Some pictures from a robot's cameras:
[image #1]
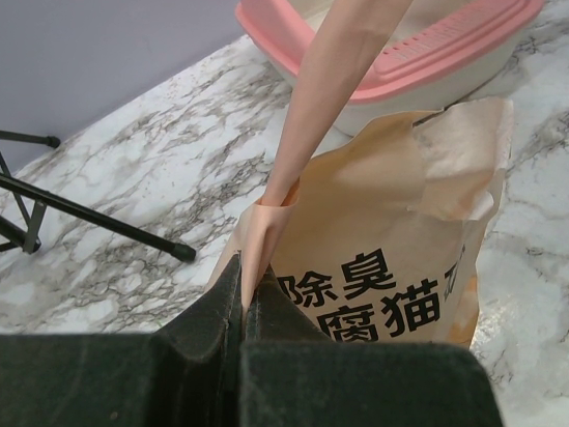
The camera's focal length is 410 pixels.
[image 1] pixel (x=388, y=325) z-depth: 0.194 metres
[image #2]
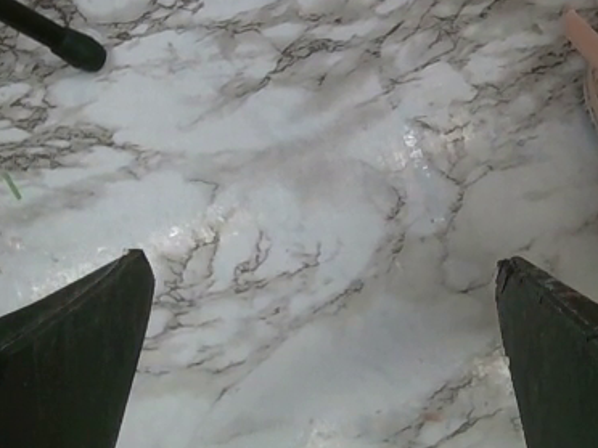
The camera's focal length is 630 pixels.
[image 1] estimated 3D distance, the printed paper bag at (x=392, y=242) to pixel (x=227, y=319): 0.106 metres
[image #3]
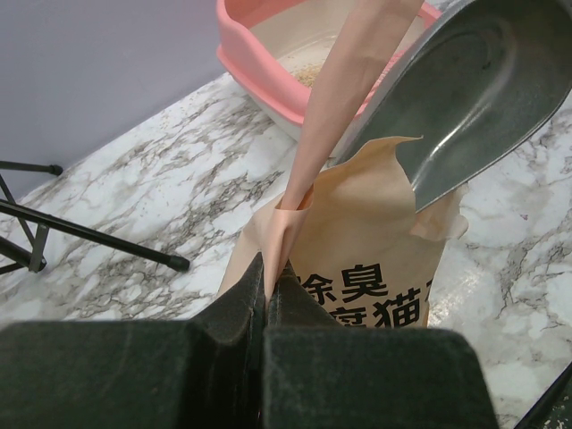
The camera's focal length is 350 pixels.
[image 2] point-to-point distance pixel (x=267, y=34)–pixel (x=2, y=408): 0.296 metres
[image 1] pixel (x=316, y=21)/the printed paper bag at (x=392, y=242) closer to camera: The printed paper bag at (x=392, y=242)
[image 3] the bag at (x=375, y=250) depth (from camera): 0.161 metres
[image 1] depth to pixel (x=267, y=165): 0.509 metres
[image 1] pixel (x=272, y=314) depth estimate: 0.091 metres
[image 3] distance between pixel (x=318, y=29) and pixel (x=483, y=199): 0.471 metres
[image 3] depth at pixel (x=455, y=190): 0.189 metres
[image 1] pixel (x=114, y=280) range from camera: 0.457 metres
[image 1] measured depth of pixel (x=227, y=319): 0.088 metres
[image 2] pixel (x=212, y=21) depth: 0.354 metres
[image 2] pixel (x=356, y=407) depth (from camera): 0.341 metres
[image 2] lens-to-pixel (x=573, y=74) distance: 0.357 metres
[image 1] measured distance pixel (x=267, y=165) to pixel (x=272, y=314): 0.426 metres
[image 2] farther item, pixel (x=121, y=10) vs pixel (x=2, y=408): Pixel (x=121, y=10)
